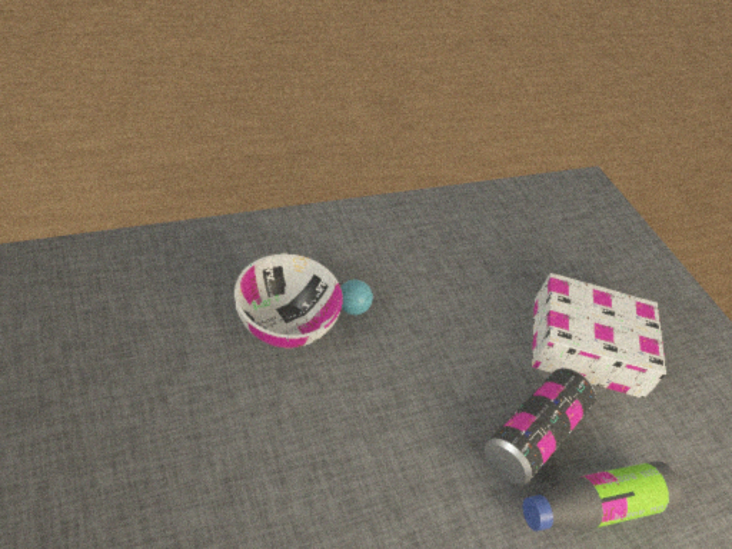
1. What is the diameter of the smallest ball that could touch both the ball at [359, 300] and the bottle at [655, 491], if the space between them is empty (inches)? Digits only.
10.1
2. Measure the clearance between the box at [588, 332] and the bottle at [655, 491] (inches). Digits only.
3.8
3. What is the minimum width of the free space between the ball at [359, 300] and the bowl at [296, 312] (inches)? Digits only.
0.6
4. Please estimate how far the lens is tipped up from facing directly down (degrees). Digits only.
42
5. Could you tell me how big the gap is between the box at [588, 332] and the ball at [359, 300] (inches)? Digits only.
7.7
